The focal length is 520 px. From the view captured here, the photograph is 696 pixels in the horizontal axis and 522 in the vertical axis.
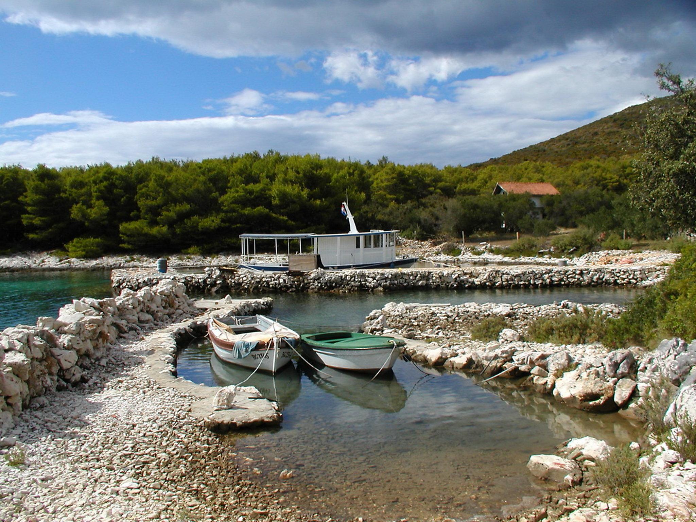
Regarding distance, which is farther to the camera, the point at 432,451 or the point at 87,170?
the point at 87,170

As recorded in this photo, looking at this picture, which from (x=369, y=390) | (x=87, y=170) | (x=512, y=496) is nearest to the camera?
(x=512, y=496)

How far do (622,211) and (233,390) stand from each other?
34.1 meters

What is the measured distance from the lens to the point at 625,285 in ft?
77.0

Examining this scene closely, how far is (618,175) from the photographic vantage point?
2232 inches

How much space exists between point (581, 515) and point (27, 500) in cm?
558

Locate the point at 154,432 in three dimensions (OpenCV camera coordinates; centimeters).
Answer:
(-271, 240, 734)

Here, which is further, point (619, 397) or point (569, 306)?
point (569, 306)

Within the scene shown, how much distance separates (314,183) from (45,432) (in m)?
37.9

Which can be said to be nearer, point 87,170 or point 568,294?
point 568,294

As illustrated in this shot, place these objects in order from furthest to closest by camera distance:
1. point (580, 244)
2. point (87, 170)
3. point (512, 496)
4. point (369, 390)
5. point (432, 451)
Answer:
point (87, 170) → point (580, 244) → point (369, 390) → point (432, 451) → point (512, 496)

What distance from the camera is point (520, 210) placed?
43.6 metres

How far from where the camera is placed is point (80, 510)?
526 centimetres

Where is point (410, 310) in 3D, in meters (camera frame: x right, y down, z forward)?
(1.96, 1.55, 16.55)

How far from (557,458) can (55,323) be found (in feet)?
30.3

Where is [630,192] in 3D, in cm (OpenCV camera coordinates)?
(911, -222, 1691)

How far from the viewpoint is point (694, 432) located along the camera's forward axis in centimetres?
555

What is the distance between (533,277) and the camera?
25.0 metres

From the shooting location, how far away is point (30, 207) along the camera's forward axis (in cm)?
4469

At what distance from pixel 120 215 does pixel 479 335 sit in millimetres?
39870

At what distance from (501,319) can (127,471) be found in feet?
35.7

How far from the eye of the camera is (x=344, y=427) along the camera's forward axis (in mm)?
8172

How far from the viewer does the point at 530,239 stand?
115 feet
